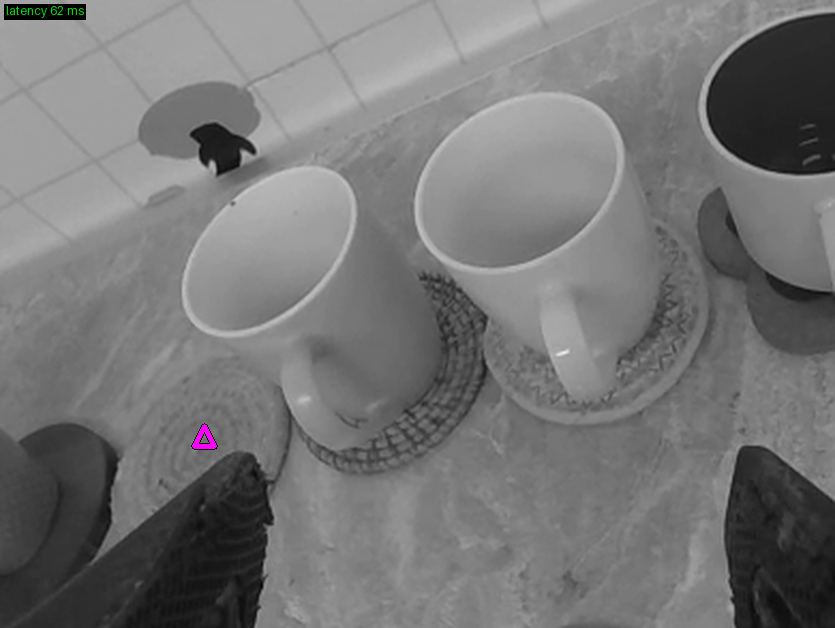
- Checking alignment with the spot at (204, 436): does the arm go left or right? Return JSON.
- {"result": "left"}
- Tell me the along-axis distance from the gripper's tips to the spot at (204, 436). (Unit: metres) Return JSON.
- {"result_m": 0.260}
